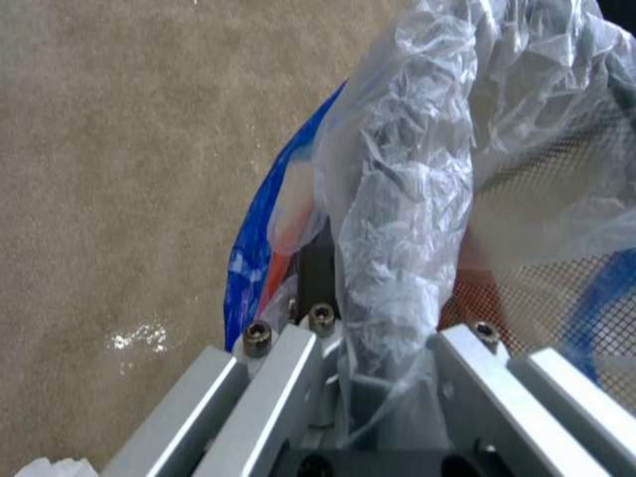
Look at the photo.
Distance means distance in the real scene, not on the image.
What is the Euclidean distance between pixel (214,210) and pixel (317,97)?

A straight line from pixel (214,210) to pixel (317,97) would be 0.326 m long.

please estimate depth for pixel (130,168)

Along the camera's viewing axis, pixel (130,168) is 0.489 m out.

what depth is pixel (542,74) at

Pixel (542,74) has a depth from the camera of 0.132 m.

